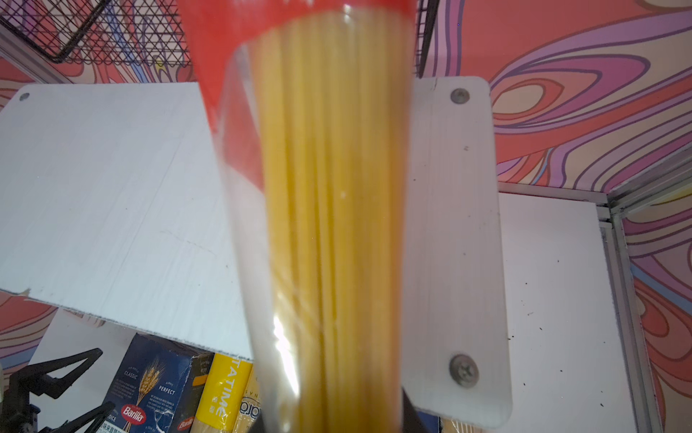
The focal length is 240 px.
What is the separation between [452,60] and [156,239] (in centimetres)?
40.5

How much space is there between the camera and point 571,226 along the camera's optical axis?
1.467 feet

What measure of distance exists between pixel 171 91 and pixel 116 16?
1.072 feet

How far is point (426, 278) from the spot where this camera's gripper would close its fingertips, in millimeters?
66

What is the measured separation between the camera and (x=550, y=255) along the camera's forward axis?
43.7 cm

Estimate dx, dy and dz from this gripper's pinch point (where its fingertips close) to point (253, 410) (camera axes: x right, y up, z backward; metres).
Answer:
(-0.130, -0.257, -0.312)

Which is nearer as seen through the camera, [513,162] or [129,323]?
[129,323]

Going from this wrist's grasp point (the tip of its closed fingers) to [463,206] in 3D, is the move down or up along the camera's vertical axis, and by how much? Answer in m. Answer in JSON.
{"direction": "up", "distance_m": 0.055}

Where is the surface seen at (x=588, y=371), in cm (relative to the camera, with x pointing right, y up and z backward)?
(39.4, -22.4, -37.0)

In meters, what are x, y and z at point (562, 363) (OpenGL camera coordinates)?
(0.362, -0.218, -0.379)

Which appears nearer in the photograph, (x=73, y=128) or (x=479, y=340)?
(x=479, y=340)

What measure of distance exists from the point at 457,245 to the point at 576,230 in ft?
1.606

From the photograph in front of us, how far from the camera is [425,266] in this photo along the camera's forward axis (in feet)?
0.434

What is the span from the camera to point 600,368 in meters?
0.369

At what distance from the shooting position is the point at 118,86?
10.02 inches

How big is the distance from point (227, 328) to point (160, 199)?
11.1 centimetres

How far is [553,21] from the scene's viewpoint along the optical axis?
27.8 cm

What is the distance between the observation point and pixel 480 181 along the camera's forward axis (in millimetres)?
146

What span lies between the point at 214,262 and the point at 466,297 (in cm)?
14.9

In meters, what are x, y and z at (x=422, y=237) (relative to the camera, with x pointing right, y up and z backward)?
(0.052, -0.012, -0.138)

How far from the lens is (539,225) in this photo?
458mm

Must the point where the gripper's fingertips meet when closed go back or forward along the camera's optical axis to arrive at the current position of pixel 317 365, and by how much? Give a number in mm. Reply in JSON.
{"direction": "back", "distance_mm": 36}

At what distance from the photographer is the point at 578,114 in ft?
1.186

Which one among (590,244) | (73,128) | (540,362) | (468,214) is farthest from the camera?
(590,244)

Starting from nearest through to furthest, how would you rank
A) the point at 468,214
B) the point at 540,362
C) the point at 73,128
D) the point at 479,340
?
the point at 479,340 < the point at 468,214 < the point at 73,128 < the point at 540,362

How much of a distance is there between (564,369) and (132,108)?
65.8 cm
